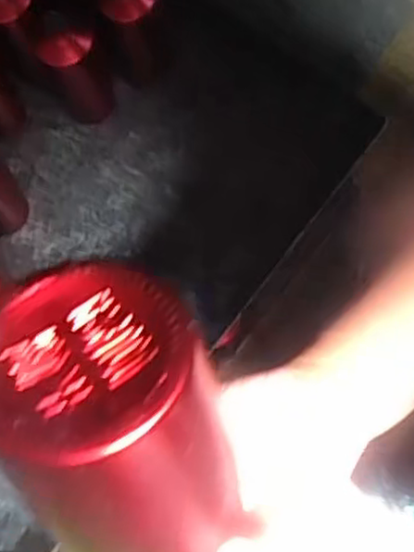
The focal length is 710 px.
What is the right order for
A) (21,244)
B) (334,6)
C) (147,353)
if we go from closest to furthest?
(147,353) → (21,244) → (334,6)

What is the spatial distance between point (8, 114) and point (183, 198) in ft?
0.865

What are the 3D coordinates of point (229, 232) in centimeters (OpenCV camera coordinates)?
(3.3, -6.3, 100.8)

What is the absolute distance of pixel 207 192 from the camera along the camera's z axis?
101.3cm

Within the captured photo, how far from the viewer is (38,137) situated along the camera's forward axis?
3.375 ft

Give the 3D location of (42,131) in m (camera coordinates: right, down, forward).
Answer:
(-0.233, -0.206, 1.026)

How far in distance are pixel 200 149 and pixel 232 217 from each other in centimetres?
10.7

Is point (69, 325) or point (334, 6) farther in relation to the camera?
point (334, 6)

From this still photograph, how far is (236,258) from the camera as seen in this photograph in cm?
100.2

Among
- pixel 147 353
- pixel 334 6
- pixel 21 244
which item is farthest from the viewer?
pixel 334 6

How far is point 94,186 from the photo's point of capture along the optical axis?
1.013 m

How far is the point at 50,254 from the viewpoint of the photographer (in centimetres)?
98.8

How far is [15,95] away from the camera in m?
0.996

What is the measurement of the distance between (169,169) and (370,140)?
0.956ft

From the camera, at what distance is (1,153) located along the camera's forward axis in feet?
3.363

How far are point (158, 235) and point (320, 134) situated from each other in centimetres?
27.6

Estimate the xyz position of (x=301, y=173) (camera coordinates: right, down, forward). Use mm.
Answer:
(138, -150, 1022)

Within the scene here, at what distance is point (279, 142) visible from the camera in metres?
1.020

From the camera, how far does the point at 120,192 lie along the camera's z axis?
1008 millimetres

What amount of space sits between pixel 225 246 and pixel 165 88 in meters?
0.241

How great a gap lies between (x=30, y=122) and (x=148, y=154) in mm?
169

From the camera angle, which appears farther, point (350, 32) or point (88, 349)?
point (350, 32)
